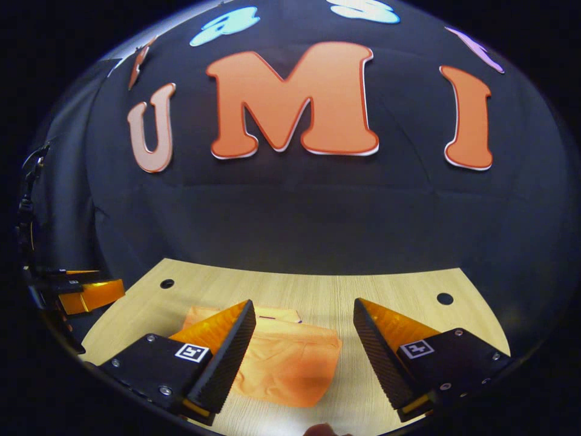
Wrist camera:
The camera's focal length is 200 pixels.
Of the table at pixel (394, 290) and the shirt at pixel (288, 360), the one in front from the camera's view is the shirt.
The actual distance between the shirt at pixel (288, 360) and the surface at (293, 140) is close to 17.8 inches.
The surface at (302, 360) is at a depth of 9.7 inches.
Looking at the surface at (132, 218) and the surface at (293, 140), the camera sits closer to the surface at (293, 140).
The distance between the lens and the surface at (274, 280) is 21.0 inches.
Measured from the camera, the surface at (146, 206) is 20.2 inches away.
